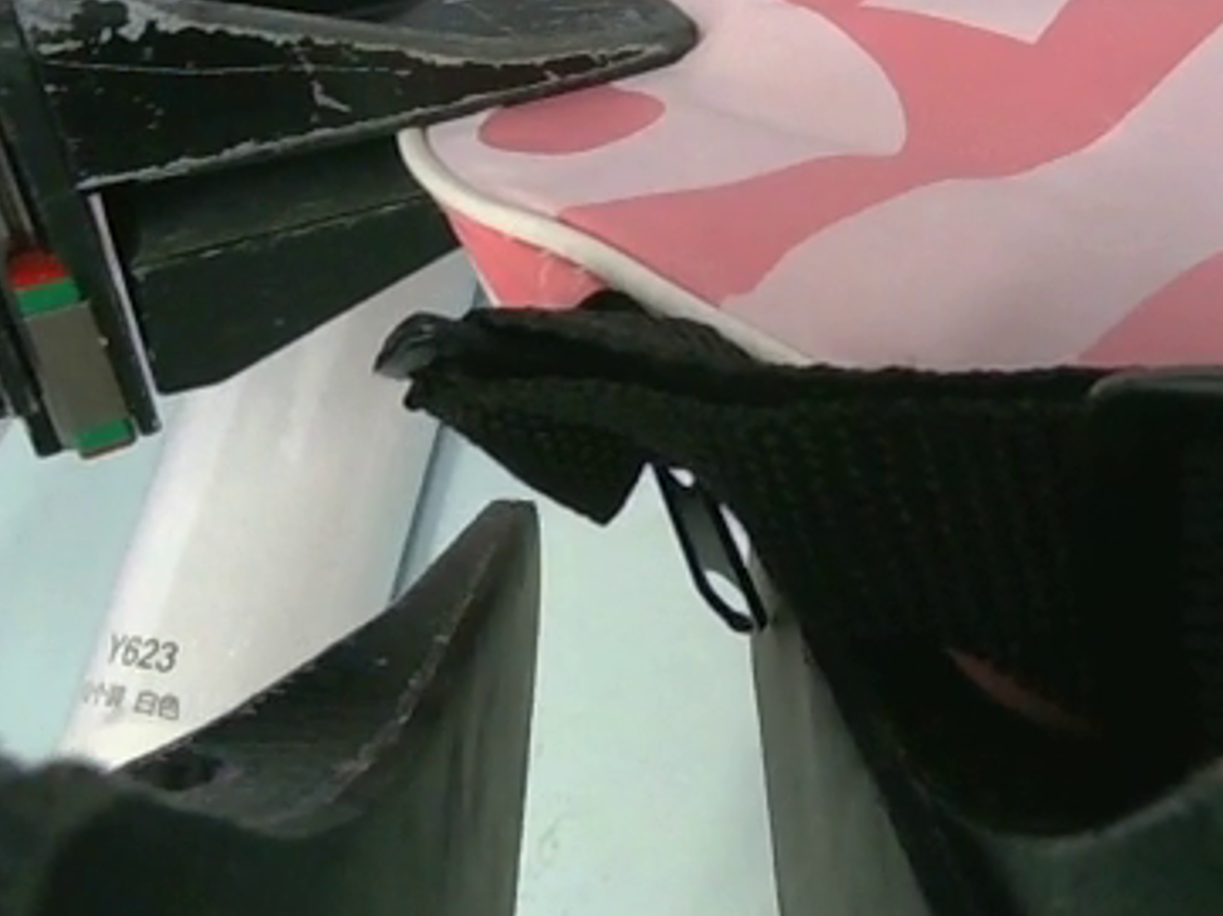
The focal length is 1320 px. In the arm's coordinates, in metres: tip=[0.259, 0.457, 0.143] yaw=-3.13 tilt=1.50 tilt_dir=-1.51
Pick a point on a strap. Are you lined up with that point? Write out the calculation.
Strap: at (913, 505)
Spot straight below the gripper: (634, 518)
Gap right in the picture ≈ 0.048 m
Gap up in the picture ≈ -0.028 m
Picture right, in the arm's axes = (cos(yaw), sin(yaw)) = (cos(-3.13), sin(-3.13)) = (-1.000, -0.012)
Picture up, in the arm's axes = (-sin(yaw), cos(yaw)) = (0.012, -1.000)
Move = gap right × picture right + gap up × picture up = 0.048 × (-1.000, -0.012) + (-0.028) × (0.012, -1.000) = (-0.048, 0.027) m
New position = tip + move = (0.259, 0.457) + (-0.048, 0.027) = (0.211, 0.484) m
Length of the move = √((-0.048)² + 0.027²) = 0.055 m
Lined up (within 0.02 m)? 0.055 ≥ 0.02, so no
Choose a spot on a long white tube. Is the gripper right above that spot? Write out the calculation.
Long white tube: at (268, 549)
Spot straight below the gripper: (634, 518)
Gap right in the picture ≈ -0.156 m
Gap up in the picture ≈ 0.069 m, ignoring height (the point only appears below the landing spot because of the viewpoint)
Picture right, in the arm's axes = (cos(yaw), sin(yaw)) = (cos(-3.13), sin(-3.13)) = (-1.000, -0.012)
Picture up, in the arm's axes = (-sin(yaw), cos(yaw)) = (0.012, -1.000)
Move = gap right × picture right + gap up × picture up = -0.156 × (-1.000, -0.012) + 0.069 × (0.012, -1.000) = (0.157, -0.067) m
New position = tip + move = (0.259, 0.457) + (0.157, -0.067) = (0.416, 0.390) m
Length of the move = √(0.157² + (-0.067)²) = 0.171 m
Lined up (within 0.02 m)? 0.171 ≥ 0.02, so no
